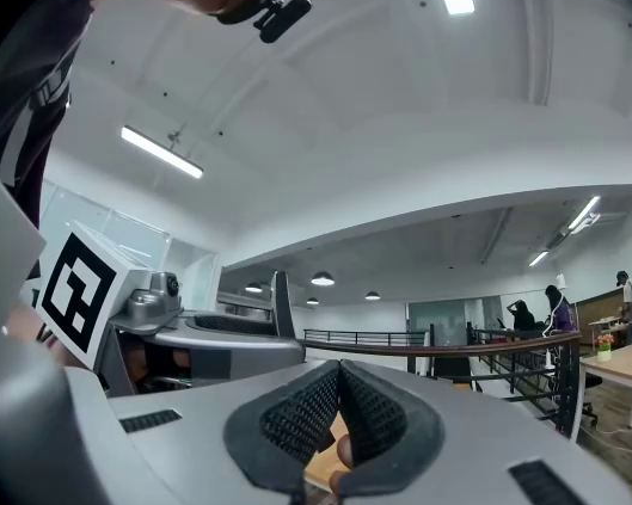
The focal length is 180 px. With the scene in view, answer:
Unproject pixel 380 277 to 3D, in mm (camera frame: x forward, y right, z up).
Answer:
(7289, 2735, -1052)

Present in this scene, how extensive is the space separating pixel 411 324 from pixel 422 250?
10.824 feet

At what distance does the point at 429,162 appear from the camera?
1860mm

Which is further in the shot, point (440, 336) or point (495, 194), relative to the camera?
point (440, 336)

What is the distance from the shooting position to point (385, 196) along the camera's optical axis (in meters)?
2.067

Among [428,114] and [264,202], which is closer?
[428,114]

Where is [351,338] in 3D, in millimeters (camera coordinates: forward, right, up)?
(7292, 1532, -3789)

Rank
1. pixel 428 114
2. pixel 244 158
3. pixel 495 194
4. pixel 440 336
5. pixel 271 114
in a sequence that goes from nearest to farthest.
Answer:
1. pixel 495 194
2. pixel 428 114
3. pixel 271 114
4. pixel 244 158
5. pixel 440 336

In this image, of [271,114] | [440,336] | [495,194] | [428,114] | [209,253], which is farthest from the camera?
[440,336]

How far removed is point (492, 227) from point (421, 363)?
513.2 centimetres

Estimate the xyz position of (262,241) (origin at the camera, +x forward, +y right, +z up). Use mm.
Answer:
(3387, -1014, 208)

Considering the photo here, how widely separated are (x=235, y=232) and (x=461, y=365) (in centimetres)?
891.0

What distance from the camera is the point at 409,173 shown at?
1982mm

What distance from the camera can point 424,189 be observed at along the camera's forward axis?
1771 mm

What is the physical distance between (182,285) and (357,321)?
21.922 feet

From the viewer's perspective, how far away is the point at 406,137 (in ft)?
7.279

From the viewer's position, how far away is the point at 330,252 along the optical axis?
6.101 m

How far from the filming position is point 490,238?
4.126m

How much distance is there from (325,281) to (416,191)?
10.868 ft

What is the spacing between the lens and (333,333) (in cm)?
787.2

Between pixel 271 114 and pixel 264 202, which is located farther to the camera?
pixel 264 202

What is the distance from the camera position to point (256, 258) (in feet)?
11.284

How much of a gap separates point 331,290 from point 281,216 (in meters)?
5.818
